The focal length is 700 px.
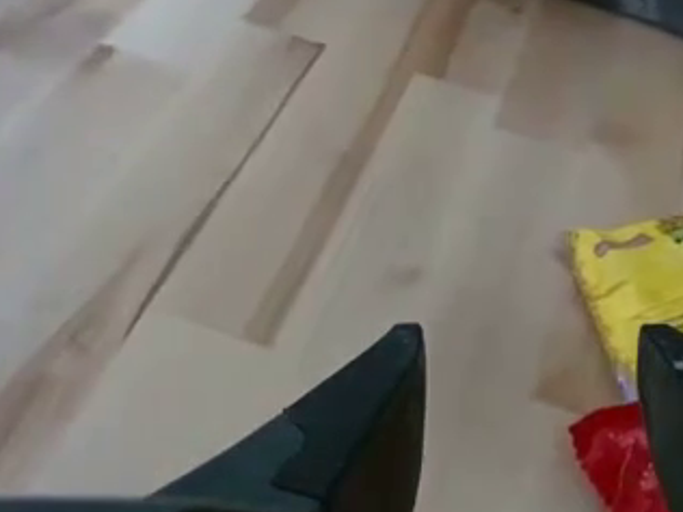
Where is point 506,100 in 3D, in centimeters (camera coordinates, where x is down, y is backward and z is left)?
(-7.3, -31.6, -7.7)

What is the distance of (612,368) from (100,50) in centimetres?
25.2

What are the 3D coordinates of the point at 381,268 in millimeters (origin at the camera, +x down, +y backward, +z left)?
(5, -259, -15)

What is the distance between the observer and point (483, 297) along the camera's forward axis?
25.3cm

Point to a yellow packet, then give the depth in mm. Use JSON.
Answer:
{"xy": [664, 286], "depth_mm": 238}

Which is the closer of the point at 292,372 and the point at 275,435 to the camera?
the point at 275,435

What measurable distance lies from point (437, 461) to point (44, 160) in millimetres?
184

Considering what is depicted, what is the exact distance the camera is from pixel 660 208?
28.1cm

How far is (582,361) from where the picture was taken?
9.35 inches

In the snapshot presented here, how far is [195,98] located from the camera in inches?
12.15

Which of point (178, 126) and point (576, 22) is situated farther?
point (576, 22)

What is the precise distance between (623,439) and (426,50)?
20.7cm

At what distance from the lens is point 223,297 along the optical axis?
0.824 feet

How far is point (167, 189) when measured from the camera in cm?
27.8

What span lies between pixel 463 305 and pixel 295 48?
154mm

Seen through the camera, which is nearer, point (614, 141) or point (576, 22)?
point (614, 141)

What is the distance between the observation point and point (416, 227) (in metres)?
0.271

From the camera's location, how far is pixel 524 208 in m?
0.278
